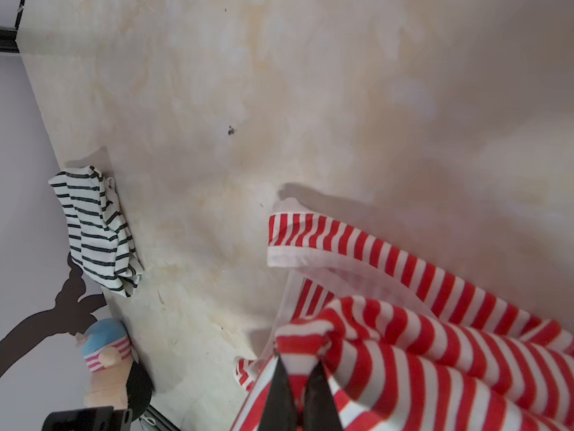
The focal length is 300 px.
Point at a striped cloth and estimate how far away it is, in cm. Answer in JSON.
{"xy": [102, 245], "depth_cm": 44.2}
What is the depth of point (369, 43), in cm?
15.0
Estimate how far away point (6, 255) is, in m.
0.557
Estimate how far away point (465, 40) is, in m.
0.124
